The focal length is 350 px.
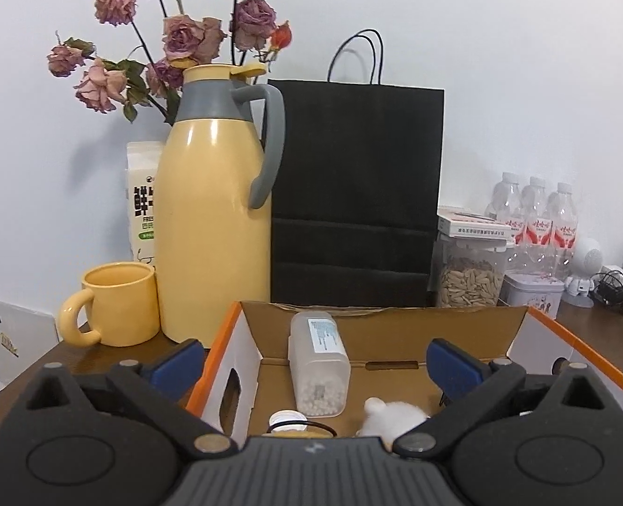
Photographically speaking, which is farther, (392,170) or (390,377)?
(392,170)

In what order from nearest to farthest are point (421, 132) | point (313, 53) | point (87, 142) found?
point (421, 132) < point (313, 53) < point (87, 142)

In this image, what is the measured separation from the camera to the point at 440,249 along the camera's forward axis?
48.3 cm

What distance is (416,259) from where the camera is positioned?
480 mm

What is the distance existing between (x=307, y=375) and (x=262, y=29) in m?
0.383

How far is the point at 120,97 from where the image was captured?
373 millimetres

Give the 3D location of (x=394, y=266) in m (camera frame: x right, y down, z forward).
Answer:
(0.117, 0.019, 0.486)

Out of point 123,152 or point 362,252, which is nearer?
point 362,252

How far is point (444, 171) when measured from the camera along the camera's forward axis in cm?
56.1

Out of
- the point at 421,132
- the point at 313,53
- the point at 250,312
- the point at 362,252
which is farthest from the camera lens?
the point at 313,53

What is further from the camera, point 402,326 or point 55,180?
point 55,180

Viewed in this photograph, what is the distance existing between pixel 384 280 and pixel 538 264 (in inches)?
11.88

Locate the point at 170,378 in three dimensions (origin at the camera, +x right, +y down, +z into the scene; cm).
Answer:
(-4.9, 4.3, 10.9)

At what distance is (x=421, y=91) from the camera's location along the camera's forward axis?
42.3cm

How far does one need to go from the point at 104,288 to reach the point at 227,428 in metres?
0.221

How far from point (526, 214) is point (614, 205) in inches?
11.12

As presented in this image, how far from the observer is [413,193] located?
460mm

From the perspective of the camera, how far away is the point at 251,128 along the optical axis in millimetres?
360

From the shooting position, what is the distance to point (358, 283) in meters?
0.493

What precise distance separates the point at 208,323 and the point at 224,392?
146 mm

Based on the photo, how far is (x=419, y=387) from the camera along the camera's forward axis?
31.8cm

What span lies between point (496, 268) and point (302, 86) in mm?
383

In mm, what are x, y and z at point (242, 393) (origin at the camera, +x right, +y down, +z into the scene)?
(-57, 114, 265)
